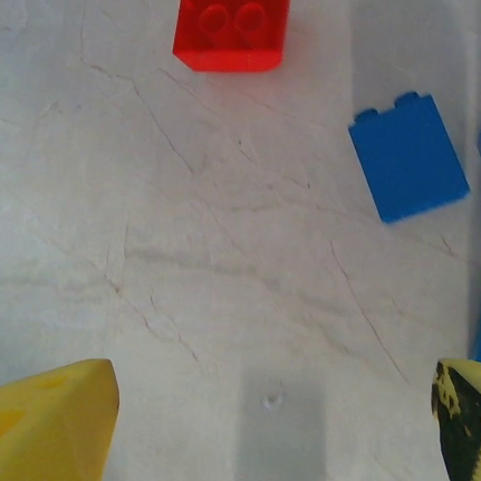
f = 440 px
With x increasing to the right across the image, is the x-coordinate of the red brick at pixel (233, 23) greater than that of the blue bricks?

no

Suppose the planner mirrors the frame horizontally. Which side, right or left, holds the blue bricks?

left

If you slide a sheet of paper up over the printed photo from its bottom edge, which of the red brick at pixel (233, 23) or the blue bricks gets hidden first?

the blue bricks

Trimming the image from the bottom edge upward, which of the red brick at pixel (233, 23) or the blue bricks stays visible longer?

the red brick

